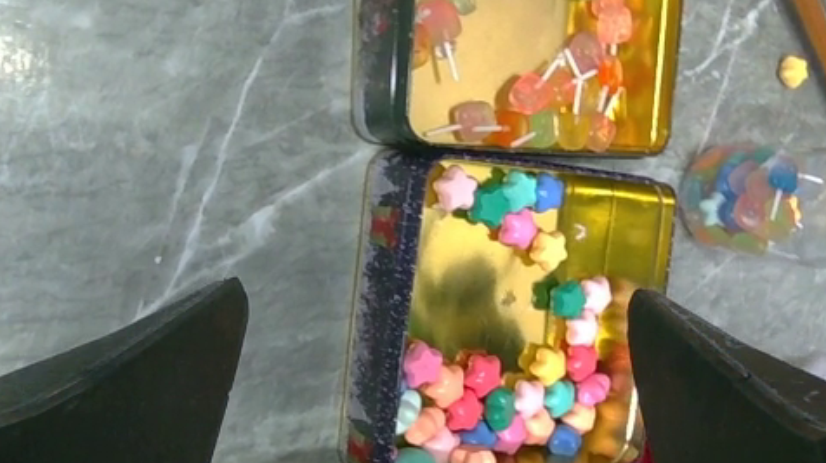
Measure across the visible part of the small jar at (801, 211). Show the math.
Real span ~ 6.9 cm
Edge pixels: (797, 261), (806, 151)
Apparent span = sqrt((806 - 797)**2 + (261 - 151)**2) = 110 px
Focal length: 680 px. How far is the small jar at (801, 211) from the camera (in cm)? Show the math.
Depth = focal length * real span / apparent span = 680 * 6.9 / 110 = 42.7 cm
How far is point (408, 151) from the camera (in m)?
0.311
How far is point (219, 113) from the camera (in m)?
0.299
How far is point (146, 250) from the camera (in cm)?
28.9
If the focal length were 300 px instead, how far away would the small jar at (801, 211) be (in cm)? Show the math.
Depth = focal length * real span / apparent span = 300 * 6.9 / 110 = 18.8 cm
